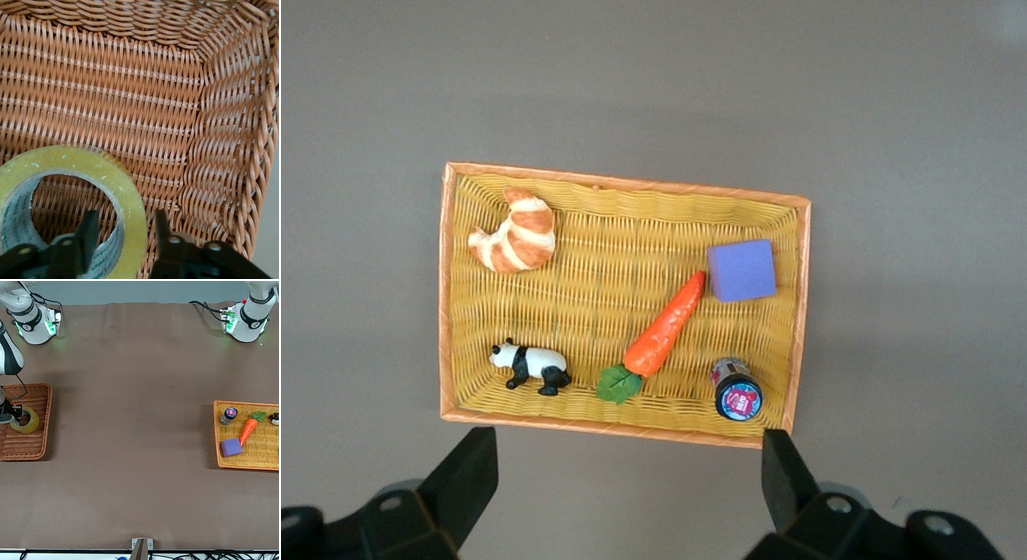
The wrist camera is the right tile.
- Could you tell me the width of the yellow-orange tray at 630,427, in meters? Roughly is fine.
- Somewhere near 0.28 m.
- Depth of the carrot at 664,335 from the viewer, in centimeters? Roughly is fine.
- Looks like 52 cm.
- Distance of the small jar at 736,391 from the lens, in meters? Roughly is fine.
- Somewhere near 0.47 m.
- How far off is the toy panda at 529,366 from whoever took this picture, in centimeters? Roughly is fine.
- It's about 52 cm away.
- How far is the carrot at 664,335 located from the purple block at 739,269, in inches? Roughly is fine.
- That's roughly 5 in.
